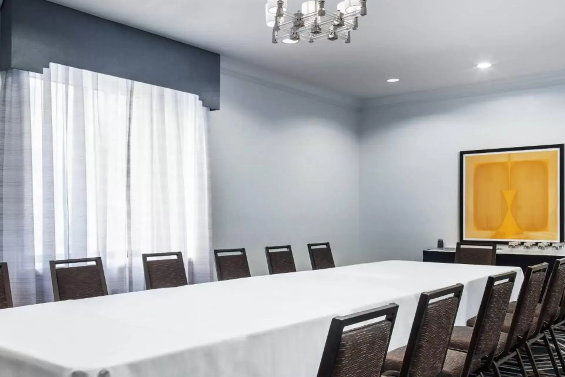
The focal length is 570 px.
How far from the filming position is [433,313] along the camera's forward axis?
7.27ft

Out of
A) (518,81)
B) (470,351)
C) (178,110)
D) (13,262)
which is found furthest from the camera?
(518,81)

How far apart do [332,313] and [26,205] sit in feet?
8.46

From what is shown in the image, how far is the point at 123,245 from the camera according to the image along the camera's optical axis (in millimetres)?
4838

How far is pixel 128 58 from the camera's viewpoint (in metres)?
4.94

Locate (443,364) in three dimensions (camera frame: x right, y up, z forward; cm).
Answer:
(71, -78, 259)

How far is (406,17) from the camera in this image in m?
4.96

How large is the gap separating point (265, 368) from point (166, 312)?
633mm

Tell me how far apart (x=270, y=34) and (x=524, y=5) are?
2080 millimetres

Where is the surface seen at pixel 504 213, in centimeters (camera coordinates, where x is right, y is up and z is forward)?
(274, -32, 741)

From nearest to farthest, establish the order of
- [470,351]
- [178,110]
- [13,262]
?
1. [470,351]
2. [13,262]
3. [178,110]

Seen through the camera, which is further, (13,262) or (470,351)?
(13,262)

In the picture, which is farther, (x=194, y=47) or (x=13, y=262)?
(x=194, y=47)

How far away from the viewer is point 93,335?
2107mm

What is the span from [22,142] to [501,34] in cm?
433

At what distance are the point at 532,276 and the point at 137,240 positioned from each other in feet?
10.2

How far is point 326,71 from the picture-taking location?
686cm

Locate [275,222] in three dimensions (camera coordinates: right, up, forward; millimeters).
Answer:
(-91, -413, 6977)

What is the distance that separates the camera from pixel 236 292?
11.0 feet

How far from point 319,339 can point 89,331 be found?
1028 millimetres

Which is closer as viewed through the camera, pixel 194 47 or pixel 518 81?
pixel 194 47

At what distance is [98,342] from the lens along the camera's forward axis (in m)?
1.99

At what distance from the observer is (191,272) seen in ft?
17.9
